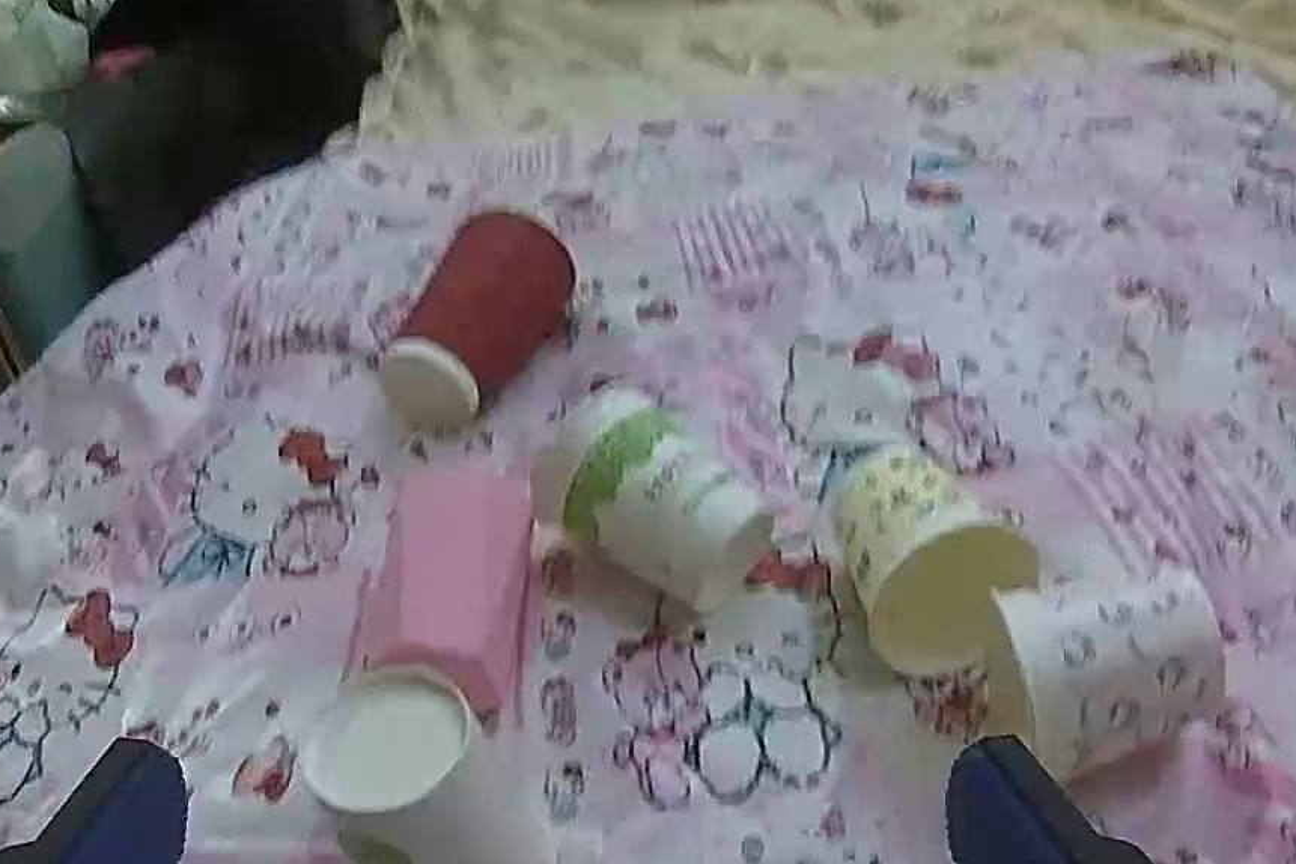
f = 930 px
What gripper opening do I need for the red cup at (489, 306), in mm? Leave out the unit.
74
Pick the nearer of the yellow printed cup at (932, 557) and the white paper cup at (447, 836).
white paper cup
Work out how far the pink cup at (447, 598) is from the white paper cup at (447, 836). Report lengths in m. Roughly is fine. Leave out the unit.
0.11
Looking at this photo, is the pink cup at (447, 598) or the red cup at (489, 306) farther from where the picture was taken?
red cup
